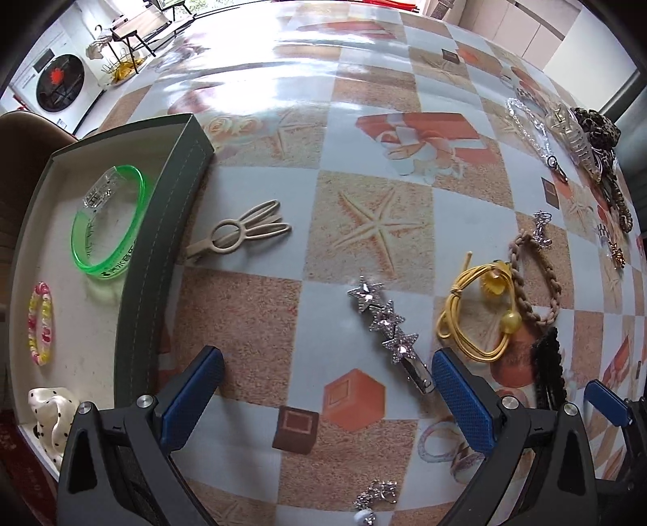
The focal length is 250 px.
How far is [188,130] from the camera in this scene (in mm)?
99

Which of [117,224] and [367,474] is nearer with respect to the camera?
[367,474]

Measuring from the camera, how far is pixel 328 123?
0.454 ft

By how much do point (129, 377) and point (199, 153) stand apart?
0.123 meters

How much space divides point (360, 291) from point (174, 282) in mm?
98

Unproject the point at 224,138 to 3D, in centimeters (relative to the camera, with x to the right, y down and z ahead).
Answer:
(-6.7, -9.1, 13.6)

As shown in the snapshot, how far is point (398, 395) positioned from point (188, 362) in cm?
10.7

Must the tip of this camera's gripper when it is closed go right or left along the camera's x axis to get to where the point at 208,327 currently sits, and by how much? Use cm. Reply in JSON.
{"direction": "left", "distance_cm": 5.9}

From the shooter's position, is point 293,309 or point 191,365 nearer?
point 191,365

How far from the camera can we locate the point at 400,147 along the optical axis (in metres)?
0.135

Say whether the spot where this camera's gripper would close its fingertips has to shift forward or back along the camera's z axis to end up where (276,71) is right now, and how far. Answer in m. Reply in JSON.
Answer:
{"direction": "forward", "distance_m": 0.021}

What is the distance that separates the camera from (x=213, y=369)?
0.318 ft

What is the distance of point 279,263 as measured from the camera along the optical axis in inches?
4.71

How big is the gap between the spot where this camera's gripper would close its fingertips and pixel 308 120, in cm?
13.6

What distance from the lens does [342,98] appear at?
0.144 m

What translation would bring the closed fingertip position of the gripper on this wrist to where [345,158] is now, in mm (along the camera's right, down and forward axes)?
(11, -103, 2)

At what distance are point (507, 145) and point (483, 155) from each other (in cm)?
3.9

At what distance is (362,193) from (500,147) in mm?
128

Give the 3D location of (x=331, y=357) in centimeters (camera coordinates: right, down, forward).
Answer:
(0.2, 3.7, 11.1)

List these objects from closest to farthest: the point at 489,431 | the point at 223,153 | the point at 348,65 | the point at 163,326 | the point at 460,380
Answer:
the point at 489,431
the point at 460,380
the point at 163,326
the point at 223,153
the point at 348,65

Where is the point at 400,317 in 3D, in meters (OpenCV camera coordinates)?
(0.035, 0.019, 0.114)

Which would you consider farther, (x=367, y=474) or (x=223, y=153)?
(x=223, y=153)

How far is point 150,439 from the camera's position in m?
0.045

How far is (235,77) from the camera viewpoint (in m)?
0.151

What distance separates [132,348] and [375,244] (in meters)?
0.129

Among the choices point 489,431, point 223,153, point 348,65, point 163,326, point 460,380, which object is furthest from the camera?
point 348,65

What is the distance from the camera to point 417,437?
0.102 m
